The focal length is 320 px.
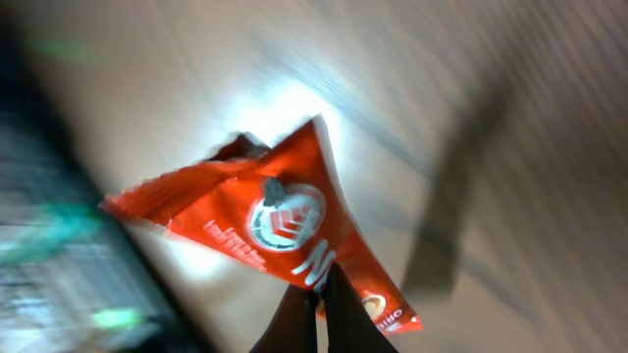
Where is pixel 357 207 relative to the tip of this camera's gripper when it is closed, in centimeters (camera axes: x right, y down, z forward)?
(2.5, -1.8, 7.6)

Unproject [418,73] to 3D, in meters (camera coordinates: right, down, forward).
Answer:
(0.049, -0.046, 0.144)

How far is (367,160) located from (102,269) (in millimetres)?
212

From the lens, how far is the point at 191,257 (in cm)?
22.3

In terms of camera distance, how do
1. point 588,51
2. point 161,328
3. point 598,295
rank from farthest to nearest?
point 161,328 → point 598,295 → point 588,51

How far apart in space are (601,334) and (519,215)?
0.220 ft

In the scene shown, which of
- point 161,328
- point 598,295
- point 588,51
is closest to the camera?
point 588,51

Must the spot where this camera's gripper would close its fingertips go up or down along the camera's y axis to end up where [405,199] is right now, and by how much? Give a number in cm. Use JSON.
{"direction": "up", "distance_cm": 2.3}

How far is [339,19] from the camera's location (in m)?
0.150

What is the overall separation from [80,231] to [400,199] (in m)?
0.228

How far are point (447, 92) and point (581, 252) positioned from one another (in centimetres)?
9.2

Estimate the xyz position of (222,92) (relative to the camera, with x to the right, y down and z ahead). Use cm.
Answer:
(-5.1, -4.7, 18.1)

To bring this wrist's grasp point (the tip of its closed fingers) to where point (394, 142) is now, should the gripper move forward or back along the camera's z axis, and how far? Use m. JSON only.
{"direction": "forward", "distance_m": 0.060}

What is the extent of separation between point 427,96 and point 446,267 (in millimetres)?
86

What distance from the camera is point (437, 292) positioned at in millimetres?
167

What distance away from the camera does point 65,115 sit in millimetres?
231

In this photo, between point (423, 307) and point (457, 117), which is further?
point (423, 307)

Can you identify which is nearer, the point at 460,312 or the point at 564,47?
the point at 564,47

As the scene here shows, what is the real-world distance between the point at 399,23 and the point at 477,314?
14.9 cm

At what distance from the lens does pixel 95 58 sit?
20.8 centimetres

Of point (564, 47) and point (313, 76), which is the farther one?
point (313, 76)

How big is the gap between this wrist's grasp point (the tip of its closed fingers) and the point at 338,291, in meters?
0.023

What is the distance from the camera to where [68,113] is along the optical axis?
0.753ft

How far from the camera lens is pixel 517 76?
0.430 ft

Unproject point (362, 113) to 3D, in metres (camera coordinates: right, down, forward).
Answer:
(0.025, -0.031, 0.157)

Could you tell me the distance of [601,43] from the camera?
0.119m

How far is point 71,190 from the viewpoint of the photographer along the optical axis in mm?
234
